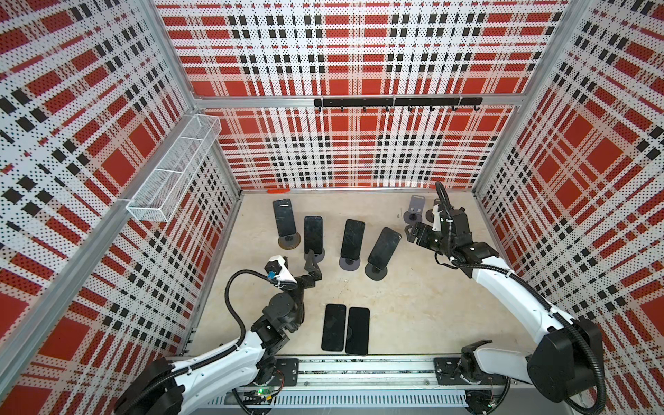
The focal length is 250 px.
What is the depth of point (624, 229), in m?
0.609
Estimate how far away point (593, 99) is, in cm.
68.1
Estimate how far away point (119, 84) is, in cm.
63.8
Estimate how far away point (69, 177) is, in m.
0.521
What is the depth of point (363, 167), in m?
1.209
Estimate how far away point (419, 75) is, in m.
0.862
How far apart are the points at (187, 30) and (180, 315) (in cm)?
90.0
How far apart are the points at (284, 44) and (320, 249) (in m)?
0.683
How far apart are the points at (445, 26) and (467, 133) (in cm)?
42.0
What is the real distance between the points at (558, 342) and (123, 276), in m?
0.931
